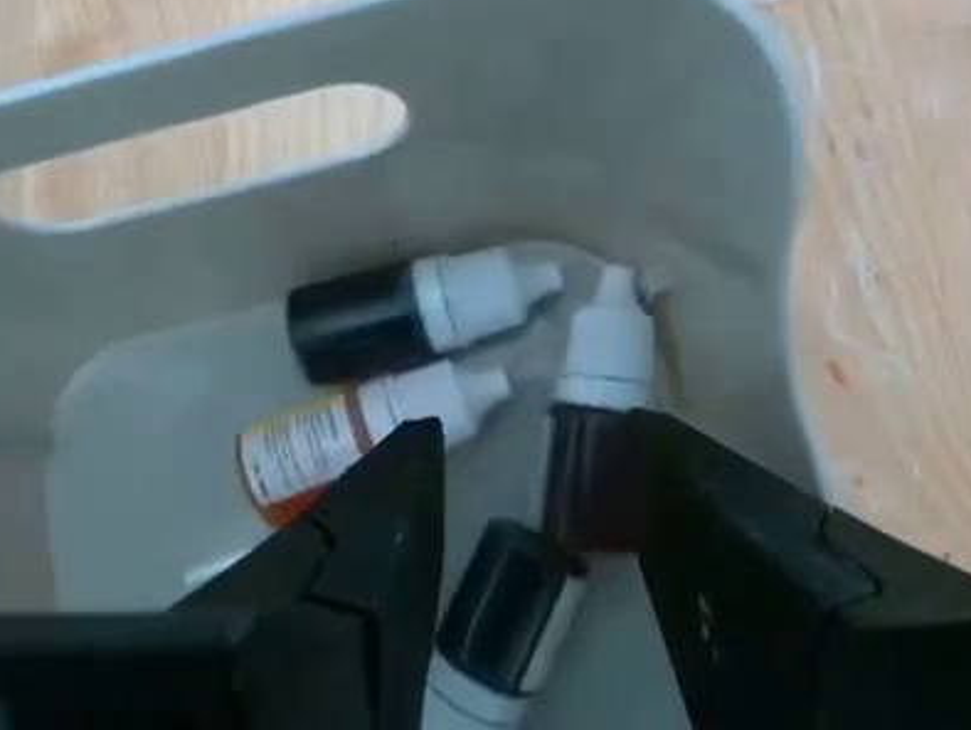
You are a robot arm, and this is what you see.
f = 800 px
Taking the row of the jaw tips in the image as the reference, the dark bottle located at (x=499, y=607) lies below it.
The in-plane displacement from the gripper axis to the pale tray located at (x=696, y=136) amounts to 2 cm right and 4 cm up.
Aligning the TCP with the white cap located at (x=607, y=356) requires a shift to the right.
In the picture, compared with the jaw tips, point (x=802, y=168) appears higher.
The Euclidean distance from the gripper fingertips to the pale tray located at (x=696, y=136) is 5 cm.
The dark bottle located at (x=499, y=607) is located 3 cm from the end effector's fingertips.
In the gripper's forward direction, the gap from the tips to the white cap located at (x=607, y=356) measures 2 cm.
